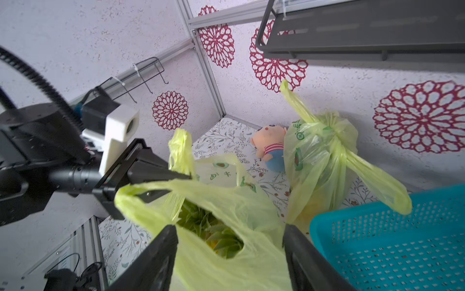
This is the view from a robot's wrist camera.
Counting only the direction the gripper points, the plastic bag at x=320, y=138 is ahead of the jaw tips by 226 mm.
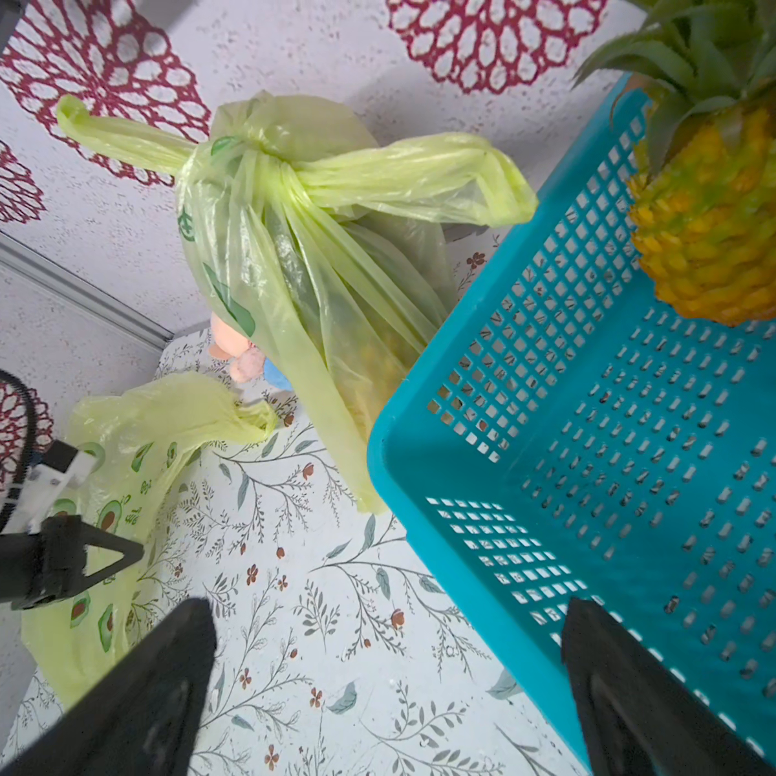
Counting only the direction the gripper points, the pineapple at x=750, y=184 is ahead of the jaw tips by 140 mm.
